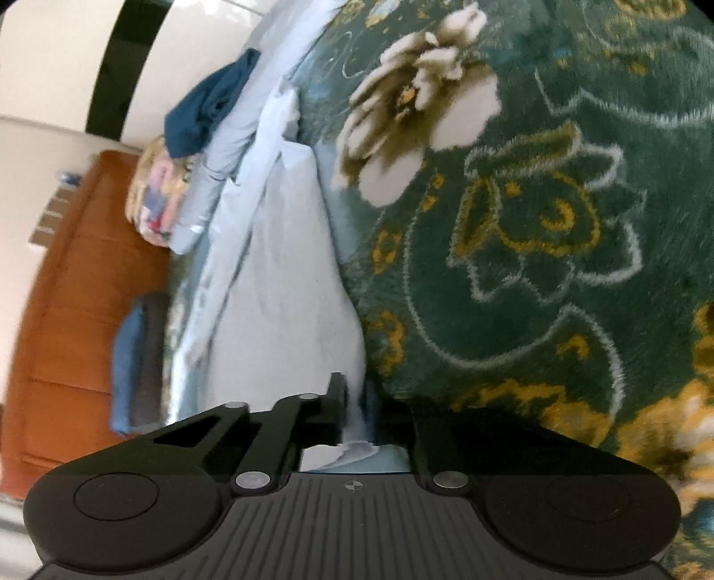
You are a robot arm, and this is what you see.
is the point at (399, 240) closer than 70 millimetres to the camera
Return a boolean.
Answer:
false
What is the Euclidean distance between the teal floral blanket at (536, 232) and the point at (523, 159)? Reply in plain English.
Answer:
My estimate is 31 millimetres.
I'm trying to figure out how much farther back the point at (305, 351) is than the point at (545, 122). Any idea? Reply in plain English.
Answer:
Around 107 millimetres, I think.
